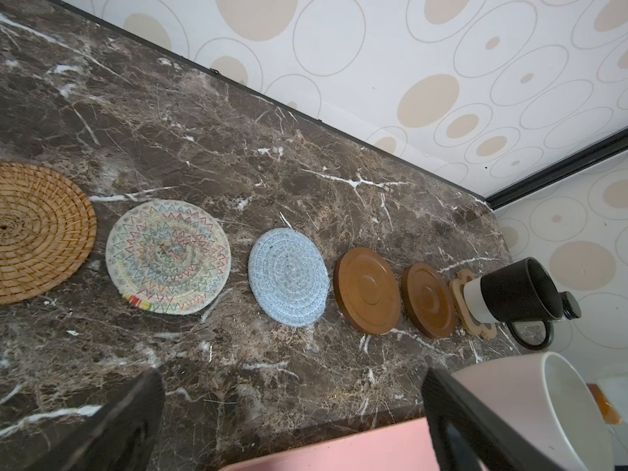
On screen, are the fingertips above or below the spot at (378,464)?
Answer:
above
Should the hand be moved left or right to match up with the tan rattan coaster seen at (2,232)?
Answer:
left
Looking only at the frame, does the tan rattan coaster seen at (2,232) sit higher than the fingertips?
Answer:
yes
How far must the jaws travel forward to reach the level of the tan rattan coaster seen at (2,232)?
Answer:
11.5 cm
